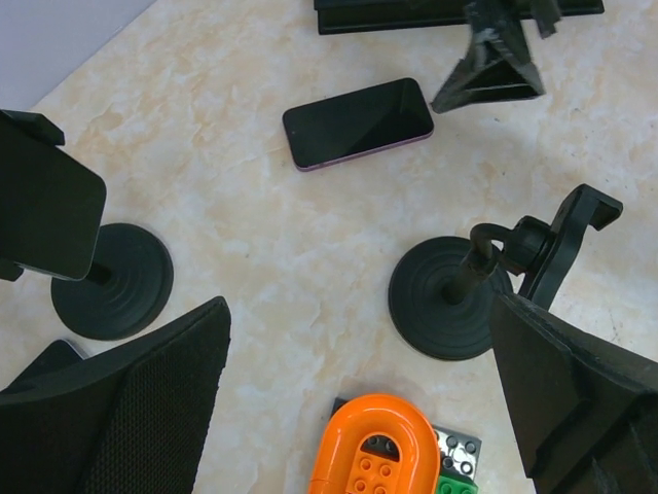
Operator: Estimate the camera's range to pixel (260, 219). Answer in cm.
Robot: About 44.5 centimetres.
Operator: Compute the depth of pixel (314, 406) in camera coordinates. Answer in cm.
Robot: It's roughly 39.1 centimetres from the lens.
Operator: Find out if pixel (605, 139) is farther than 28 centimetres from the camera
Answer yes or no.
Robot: yes
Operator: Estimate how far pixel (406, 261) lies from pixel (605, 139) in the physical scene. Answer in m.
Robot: Straight line: 0.241 metres.
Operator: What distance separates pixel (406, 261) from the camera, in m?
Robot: About 0.406 metres.
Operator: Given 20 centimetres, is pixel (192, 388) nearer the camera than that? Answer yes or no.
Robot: yes
